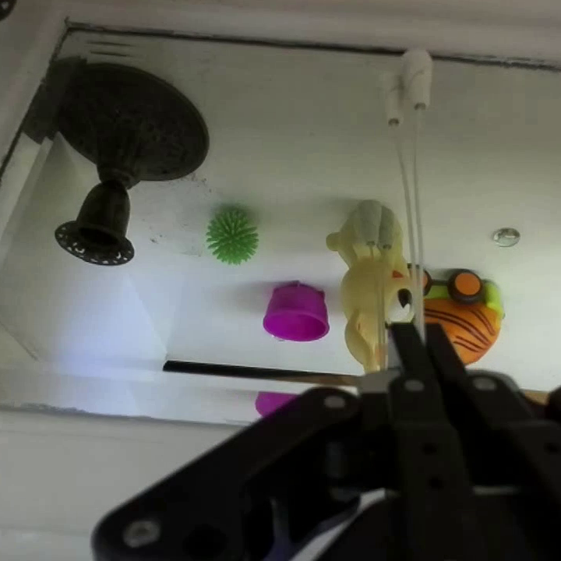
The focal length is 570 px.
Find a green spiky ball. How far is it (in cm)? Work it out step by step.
Location: (231, 234)
Endpoints: (216, 214), (247, 259)
Apparent span = √((247 − 216)² + (259 − 214)²) = 55 px
True span ≈ 3.9 cm
Distance = focal length × true span / apparent span = 570 × 3.9 / 55 = 40.4 cm
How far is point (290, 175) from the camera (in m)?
0.374
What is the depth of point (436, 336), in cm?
15.7
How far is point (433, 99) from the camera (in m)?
0.309
